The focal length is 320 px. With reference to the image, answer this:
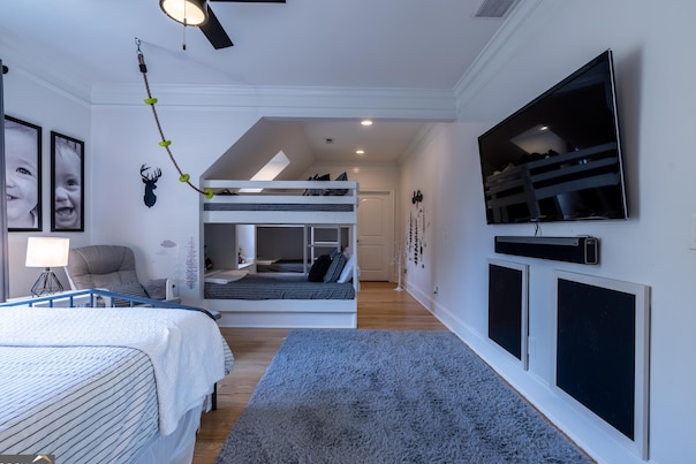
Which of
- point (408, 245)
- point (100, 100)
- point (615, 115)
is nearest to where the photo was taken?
point (615, 115)

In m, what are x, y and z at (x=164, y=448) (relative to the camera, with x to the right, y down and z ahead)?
(-0.76, 0.89, 1.32)

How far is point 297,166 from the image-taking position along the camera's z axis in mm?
6142

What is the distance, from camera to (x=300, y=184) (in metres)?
3.57

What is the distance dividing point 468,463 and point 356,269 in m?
2.35

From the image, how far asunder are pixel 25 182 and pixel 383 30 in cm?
305

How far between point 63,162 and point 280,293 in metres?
2.39

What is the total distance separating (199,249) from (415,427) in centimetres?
278

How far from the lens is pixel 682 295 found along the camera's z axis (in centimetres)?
114

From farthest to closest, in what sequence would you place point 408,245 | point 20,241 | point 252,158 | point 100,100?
point 408,245, point 252,158, point 100,100, point 20,241

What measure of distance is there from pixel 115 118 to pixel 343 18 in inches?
107

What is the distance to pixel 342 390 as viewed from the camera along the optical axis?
2160mm

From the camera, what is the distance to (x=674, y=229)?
1.18 meters

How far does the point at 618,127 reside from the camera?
1.28m

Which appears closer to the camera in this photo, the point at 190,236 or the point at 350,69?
the point at 350,69

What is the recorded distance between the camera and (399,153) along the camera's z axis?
6.17m

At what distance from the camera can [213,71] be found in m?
3.02

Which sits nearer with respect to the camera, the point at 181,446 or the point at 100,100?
the point at 181,446

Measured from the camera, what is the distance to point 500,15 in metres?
2.16

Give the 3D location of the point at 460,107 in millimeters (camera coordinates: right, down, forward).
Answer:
(1161, -1282, 3292)

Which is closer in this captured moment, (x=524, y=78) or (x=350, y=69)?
(x=524, y=78)

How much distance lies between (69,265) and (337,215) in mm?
2439

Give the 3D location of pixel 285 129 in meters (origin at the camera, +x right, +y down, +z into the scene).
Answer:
(-0.84, -1.38, 4.31)
